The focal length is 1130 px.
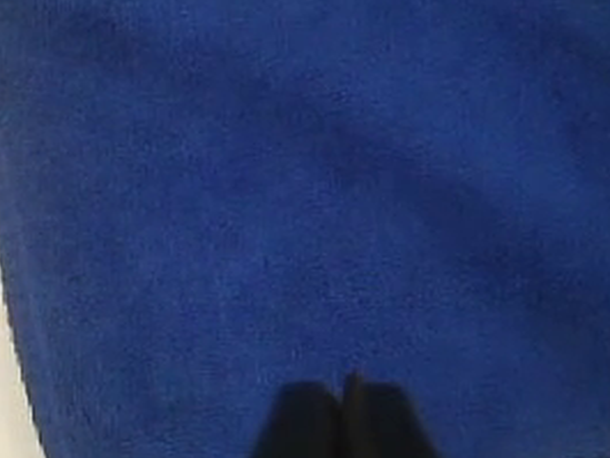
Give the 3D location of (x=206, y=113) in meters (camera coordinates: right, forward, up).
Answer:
(-0.024, 0.274, 0.028)

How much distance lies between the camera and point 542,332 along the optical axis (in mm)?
279

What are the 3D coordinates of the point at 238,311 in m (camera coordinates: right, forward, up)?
(-0.016, 0.273, -0.020)

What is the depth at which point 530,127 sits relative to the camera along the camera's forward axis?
28.0cm

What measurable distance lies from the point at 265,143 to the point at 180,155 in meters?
0.021

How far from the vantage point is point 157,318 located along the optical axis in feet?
0.888

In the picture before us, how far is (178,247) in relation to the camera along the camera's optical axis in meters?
0.272

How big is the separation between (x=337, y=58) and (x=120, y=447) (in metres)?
0.106

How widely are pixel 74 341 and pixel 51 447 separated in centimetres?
2.5

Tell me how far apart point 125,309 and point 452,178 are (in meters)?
0.085

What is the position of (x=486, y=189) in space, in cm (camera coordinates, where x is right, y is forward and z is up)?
(4.4, 27.6, 1.0)

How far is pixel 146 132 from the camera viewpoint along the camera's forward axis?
27.3 cm

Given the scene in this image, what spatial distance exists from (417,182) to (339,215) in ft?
0.068

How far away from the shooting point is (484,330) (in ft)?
0.912

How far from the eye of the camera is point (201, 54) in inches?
10.70

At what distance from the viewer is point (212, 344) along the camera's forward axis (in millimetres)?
271

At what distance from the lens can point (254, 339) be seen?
0.273 metres
